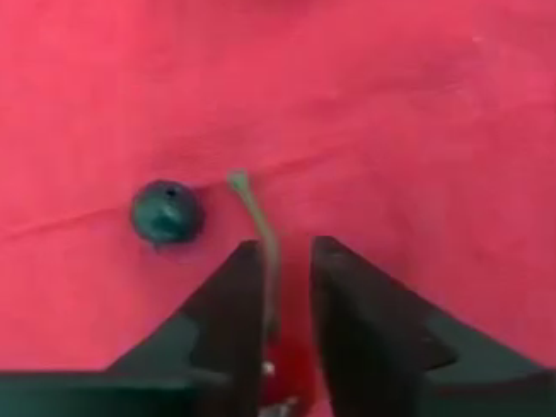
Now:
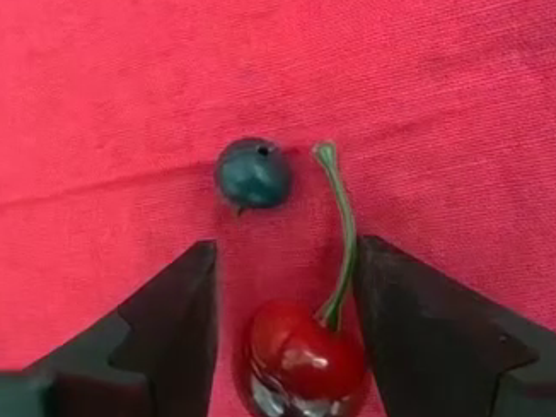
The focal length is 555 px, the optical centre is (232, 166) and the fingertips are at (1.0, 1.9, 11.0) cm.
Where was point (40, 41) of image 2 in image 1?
out of view
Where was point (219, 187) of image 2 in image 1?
[133, 227]
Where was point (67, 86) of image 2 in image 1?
[5, 143]
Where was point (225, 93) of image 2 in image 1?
[141, 141]
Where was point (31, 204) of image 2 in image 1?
out of view
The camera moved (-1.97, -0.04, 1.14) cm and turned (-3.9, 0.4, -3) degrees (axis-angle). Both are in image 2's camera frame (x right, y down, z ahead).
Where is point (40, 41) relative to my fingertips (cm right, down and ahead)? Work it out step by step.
In image 1: out of view, so can't triangulate
Depth by eye ≈ 12.7 cm
Right of the camera = (x − centre x) × depth ÷ focal length = (40 − 232) × 12.7 ÷ 555 = -4.4 cm
Down from the camera = (y − centre y) × depth ÷ focal length = (41 − 166) × 12.7 ÷ 555 = -2.9 cm
From the fingertips = (right, down, depth) − fingertips = (-4.4, -2.9, 12.7) − (1.0, 1.9, 11.0) = (-5.4, -4.8, 1.7) cm
Is that point where the fingertips would close? no
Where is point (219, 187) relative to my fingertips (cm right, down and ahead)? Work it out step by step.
In image 1: (133, 227)
Lens distortion: small
Without the rotation = (133, 227) rotated by (3.9, -0.4, 3) degrees = (127, 184)
Shift in x = 127 − 219 = -92 px
Pixels from centre = 127 − 232 = -105 px
Depth = (focal length × move right − pixels from centre × move ahead) ÷ shift = (555 × (-1.97) − (-105) × 1.14) ÷ (-92) = (-1093.35 − (-119.7)) ÷ (-92) = -973.65 ÷ (-92) = 10.6 cm
Right of the camera = (x − centre x) × depth ÷ focal length = (219 − 232) × 10.6 ÷ 555 = -0.2 cm
Down from the camera = (y − centre y) × depth ÷ focal length = (187 − 166) × 10.6 ÷ 555 = 0.4 cm
From the fingertips = (right, down, depth) − fingertips = (-0.2, 0.4, 10.6) − (1.0, 1.9, 11.0) = (-1.2, -1.5, -0.4) cm
Is that point where the fingertips would close? maybe
